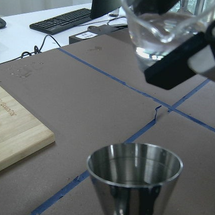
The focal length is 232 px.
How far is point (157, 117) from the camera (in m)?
0.466
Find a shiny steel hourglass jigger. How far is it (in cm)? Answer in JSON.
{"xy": [134, 181], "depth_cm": 14.9}
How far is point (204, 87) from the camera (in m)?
0.580
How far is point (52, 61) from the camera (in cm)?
62.0
